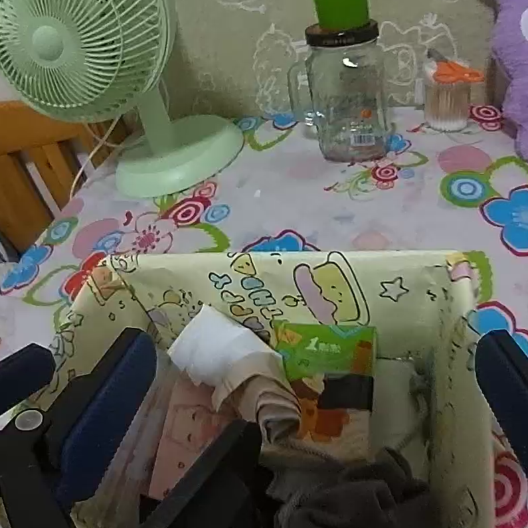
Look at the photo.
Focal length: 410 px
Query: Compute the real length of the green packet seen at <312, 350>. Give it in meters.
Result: That's around 0.045 m.
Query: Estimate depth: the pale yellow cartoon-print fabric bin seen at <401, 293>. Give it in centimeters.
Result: 18.9 cm or so.
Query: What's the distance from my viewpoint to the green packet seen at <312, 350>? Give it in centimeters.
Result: It's about 18.2 cm away.
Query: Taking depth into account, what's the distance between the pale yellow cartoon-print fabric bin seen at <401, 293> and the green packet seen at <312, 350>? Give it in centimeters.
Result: Looks like 5.0 cm.
